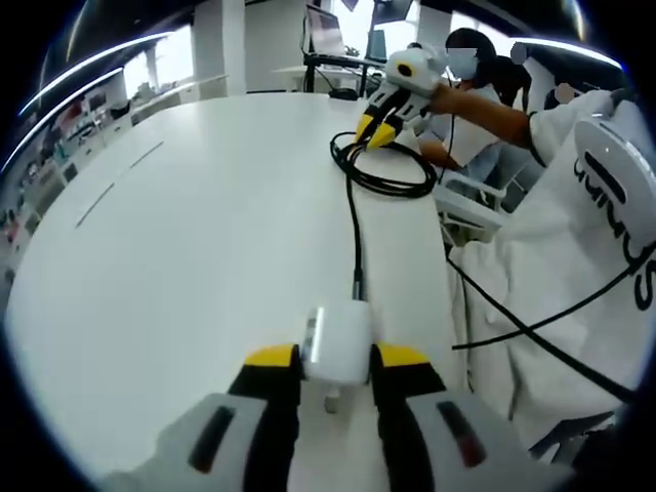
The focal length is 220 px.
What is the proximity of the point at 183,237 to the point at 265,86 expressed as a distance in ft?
16.978

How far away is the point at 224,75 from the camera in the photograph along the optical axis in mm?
2620

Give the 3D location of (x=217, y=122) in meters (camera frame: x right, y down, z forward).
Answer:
(-0.284, -0.302, 0.412)

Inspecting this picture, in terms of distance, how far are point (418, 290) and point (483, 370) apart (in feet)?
0.530

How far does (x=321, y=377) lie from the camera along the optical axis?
0.289 feet

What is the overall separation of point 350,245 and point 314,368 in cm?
11.4

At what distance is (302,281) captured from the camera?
0.527 feet

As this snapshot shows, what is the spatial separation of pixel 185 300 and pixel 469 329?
317 millimetres

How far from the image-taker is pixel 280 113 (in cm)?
43.8

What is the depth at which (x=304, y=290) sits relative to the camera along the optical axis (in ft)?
0.510

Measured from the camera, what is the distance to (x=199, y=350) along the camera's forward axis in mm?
117

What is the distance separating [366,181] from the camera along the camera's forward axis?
240 millimetres

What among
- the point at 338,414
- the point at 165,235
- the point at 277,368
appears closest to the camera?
the point at 277,368

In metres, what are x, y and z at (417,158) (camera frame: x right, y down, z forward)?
(0.132, -0.136, 0.301)

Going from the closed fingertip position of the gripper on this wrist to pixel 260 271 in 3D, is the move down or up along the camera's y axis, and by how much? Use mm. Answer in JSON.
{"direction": "up", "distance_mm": 30}

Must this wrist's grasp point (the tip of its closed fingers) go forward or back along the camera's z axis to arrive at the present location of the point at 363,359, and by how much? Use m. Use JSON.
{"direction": "back", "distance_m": 0.028}

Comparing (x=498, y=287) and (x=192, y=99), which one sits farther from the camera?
(x=192, y=99)

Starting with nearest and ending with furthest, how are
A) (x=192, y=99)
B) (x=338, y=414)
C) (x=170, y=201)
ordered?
1. (x=338, y=414)
2. (x=170, y=201)
3. (x=192, y=99)

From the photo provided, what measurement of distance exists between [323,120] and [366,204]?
29.1 cm

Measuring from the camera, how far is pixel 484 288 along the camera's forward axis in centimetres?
24.1

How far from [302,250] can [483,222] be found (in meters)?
0.410

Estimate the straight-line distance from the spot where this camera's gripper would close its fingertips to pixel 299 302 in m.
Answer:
0.034

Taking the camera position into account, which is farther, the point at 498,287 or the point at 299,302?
the point at 498,287

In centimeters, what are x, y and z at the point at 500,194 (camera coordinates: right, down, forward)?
(66.5, -20.3, 64.9)

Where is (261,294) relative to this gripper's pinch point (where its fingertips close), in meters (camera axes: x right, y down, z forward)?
(-0.050, -0.014, 0.026)

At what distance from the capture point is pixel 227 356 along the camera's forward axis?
4.64 inches

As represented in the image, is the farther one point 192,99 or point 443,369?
point 192,99
